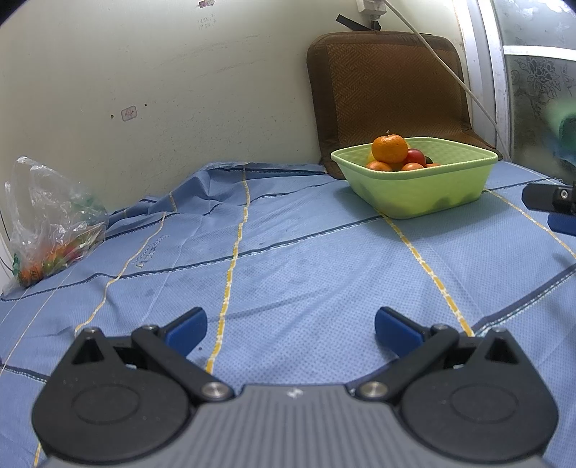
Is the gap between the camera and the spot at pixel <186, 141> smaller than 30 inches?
Yes.
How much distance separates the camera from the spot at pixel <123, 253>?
13.2 inches.
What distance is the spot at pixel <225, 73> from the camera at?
16.0 inches.
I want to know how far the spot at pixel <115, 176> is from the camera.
17.9 inches.
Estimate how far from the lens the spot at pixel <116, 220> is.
18.4 inches.
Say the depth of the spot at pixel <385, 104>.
18.0 inches.
